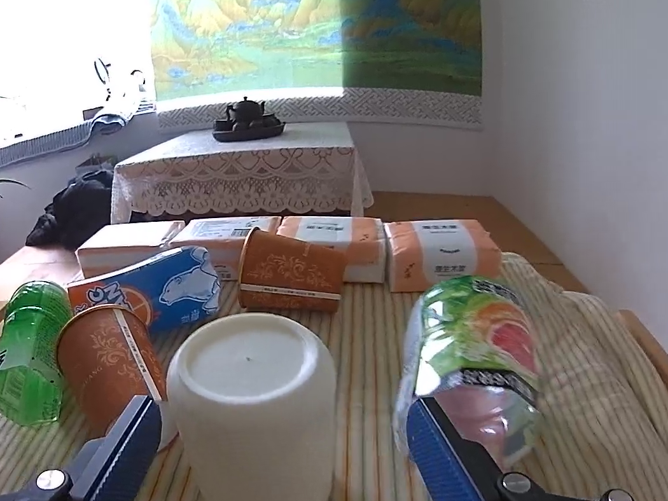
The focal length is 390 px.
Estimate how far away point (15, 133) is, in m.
2.202
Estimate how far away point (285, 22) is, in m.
1.373
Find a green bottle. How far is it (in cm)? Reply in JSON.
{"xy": [24, 379], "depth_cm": 22.0}
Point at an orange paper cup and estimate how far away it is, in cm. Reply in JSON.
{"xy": [282, 273], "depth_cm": 32.6}
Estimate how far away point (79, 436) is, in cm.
23.6
